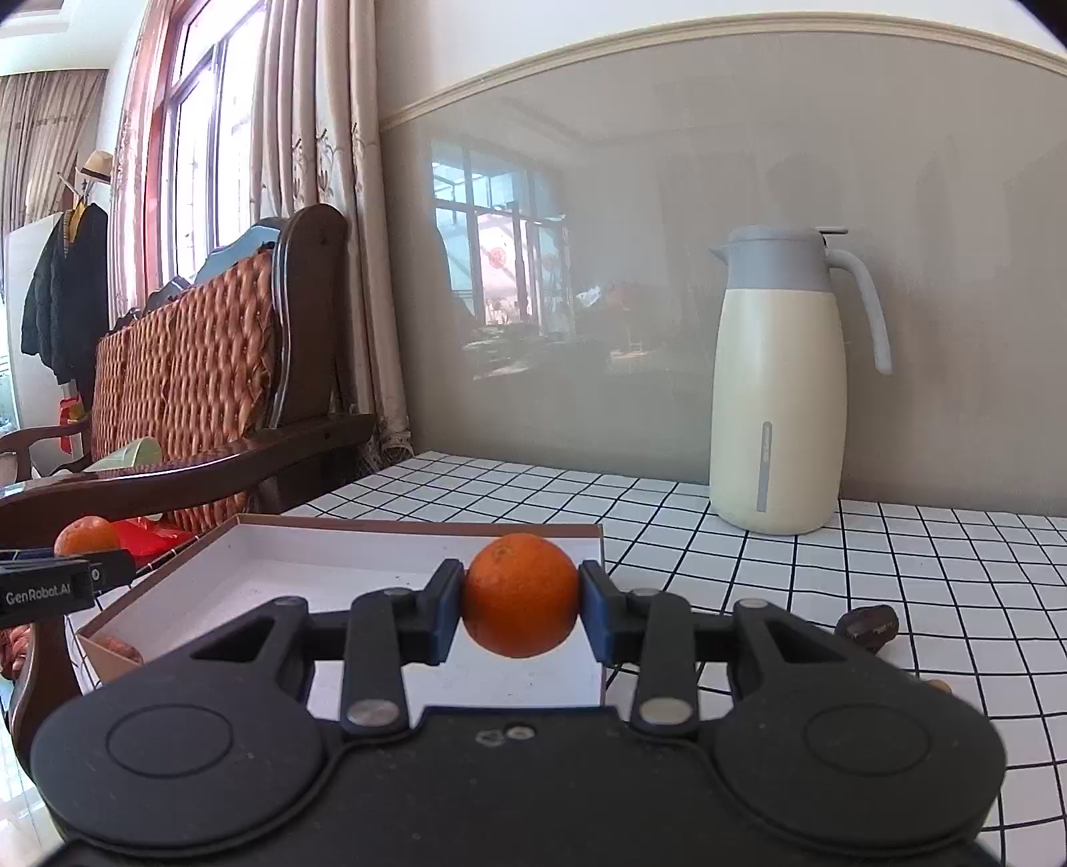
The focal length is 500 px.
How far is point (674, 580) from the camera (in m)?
0.352
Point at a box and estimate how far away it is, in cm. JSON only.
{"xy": [257, 558], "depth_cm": 39.9}
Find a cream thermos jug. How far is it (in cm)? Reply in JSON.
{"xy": [779, 395], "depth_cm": 36.4}
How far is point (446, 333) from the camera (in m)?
0.703
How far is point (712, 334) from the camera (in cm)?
50.8
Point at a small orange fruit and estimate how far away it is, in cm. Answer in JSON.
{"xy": [520, 591], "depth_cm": 11.7}
